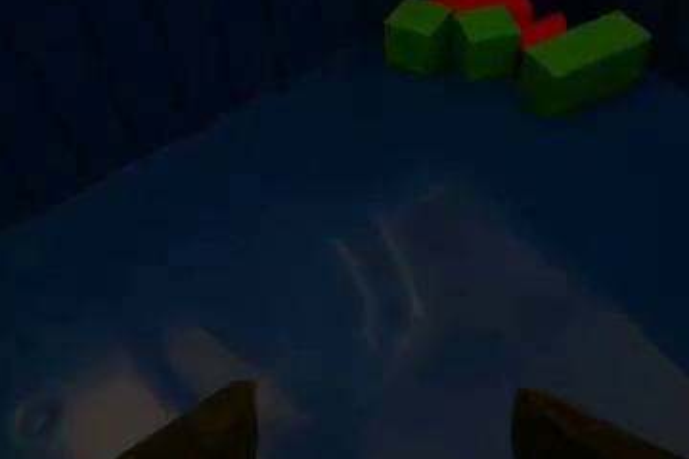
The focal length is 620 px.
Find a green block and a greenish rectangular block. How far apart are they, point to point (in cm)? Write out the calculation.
Green block: at (582, 65), depth ≈ 32.4 cm
Greenish rectangular block: at (488, 35), depth ≈ 34.5 cm
Difference in the image plane ≈ 5.0 cm
Depth difference = 34.5 - 32.4 = 2.1 cm
Straight-line distance = √(difference in the image plane² + depth difference²) = √(5.0² + 2.1²) = 5.4 cm
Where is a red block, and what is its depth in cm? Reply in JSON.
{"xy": [548, 27], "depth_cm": 35.8}
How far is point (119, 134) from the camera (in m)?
0.33
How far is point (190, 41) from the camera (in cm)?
32.1
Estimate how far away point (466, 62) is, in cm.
35.9
